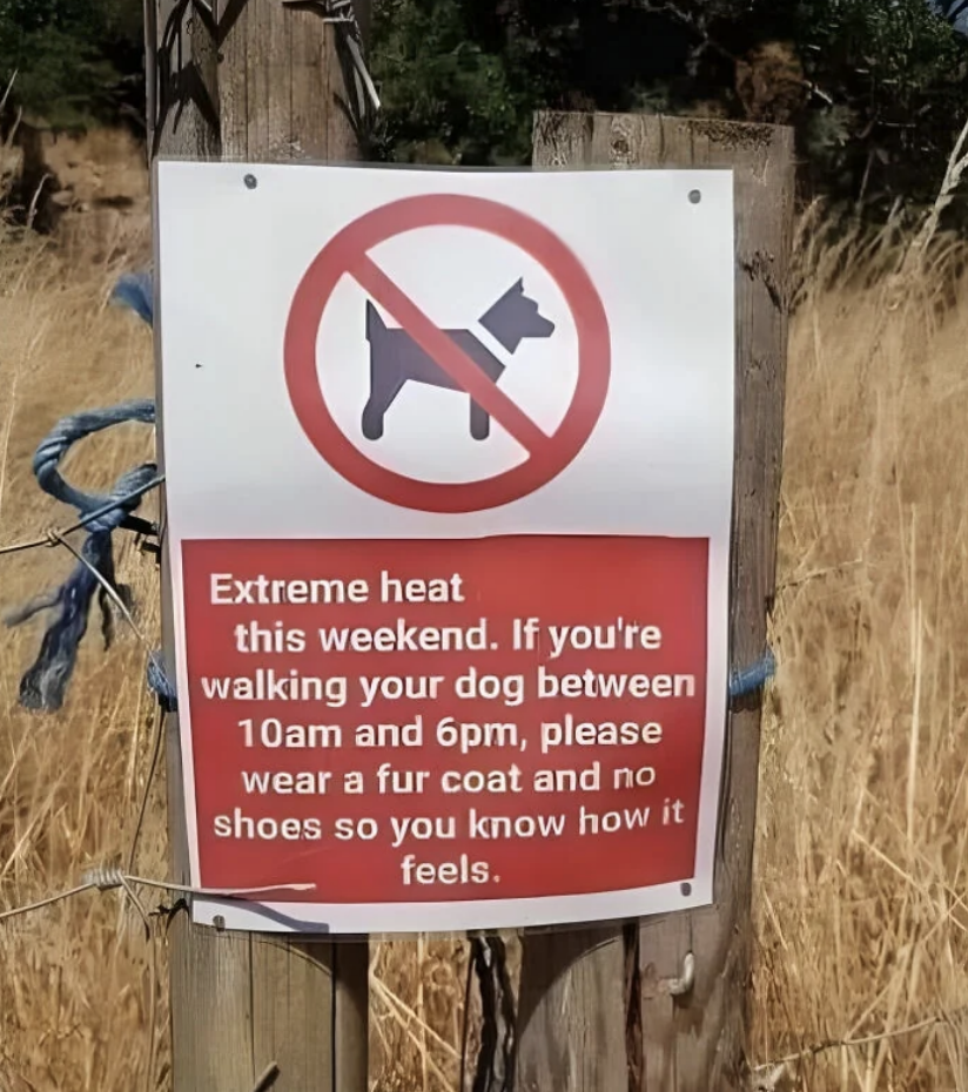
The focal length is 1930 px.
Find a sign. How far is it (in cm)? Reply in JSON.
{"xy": [449, 537], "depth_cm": 73.9}
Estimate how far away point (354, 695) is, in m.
0.742
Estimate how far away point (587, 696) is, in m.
0.750
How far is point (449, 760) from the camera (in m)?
0.749
